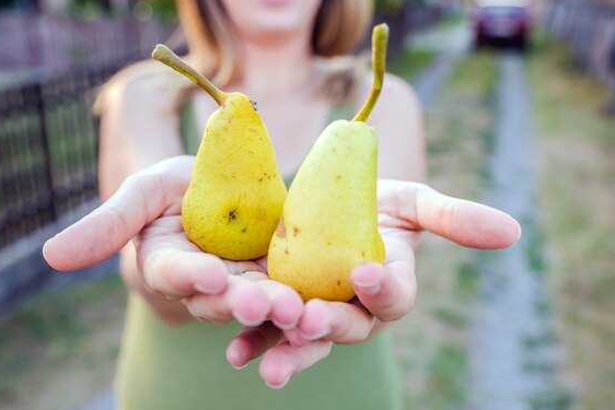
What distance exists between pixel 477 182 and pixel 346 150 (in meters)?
6.76

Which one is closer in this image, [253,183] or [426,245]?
[253,183]

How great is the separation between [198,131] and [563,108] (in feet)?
37.8

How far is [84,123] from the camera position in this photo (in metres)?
6.07

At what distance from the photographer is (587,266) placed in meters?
5.57

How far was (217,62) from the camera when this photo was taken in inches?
94.5

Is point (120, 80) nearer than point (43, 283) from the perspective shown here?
Yes

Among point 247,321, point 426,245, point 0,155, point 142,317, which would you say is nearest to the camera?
point 247,321

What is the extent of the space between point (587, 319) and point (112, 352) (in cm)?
358

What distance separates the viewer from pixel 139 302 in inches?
86.7

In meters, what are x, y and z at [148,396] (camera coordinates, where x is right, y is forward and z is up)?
(-0.53, 2.05, -0.64)

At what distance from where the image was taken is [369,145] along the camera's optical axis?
1.34 meters

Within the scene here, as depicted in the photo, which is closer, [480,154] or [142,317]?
[142,317]

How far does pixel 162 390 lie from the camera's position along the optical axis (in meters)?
2.03

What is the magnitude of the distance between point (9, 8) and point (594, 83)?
2416 cm

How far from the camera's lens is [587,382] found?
404cm

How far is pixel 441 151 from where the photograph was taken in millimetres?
8958

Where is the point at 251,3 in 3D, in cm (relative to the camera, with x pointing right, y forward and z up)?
(-20, 219, 71)

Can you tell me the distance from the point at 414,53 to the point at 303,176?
67.4 feet

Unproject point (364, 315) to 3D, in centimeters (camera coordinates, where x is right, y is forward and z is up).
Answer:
(11, 120, -22)

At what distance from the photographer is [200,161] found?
54.4 inches

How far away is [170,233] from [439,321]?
3656mm

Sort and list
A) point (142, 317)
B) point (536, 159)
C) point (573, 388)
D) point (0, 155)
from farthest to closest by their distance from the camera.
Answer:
point (536, 159), point (0, 155), point (573, 388), point (142, 317)
